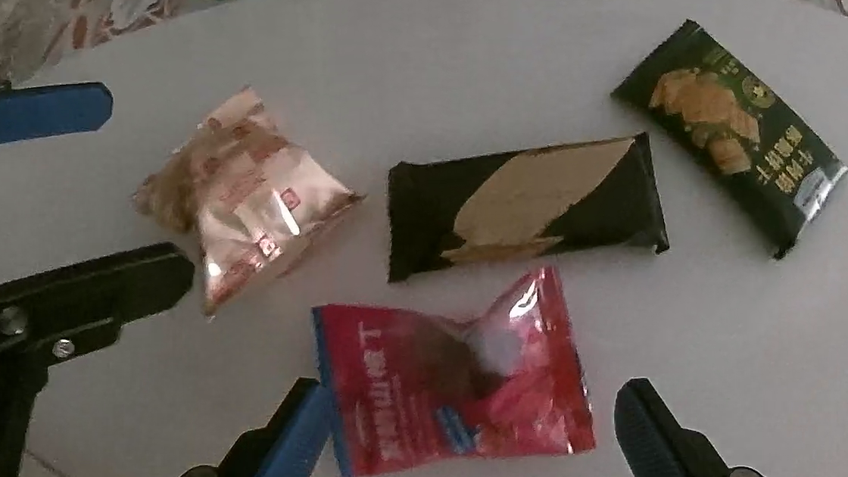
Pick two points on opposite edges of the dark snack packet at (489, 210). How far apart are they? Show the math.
True size: about 8.8 cm
Opposite edges: (390, 221), (656, 192)
Size in pixels = sqrt((656 - 390)^2 + (221 - 192)^2) = 268 px
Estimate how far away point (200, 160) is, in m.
0.136
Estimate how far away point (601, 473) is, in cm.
13.4
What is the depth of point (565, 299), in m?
0.146
